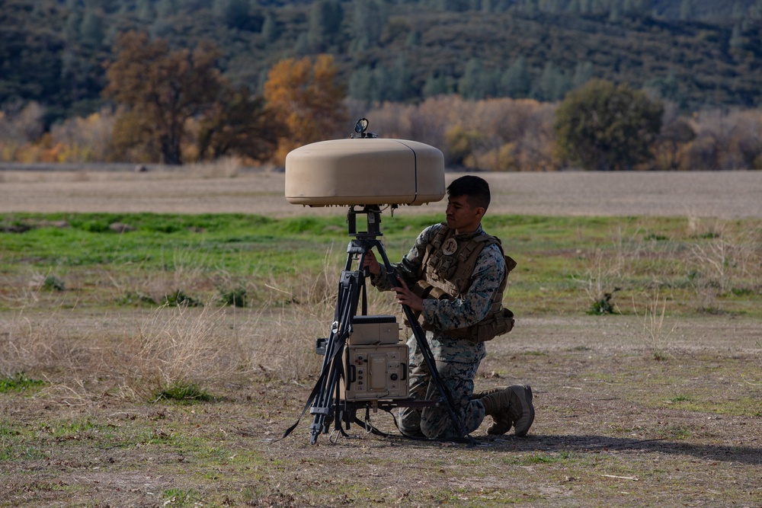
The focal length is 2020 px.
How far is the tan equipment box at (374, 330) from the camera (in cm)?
1170.2
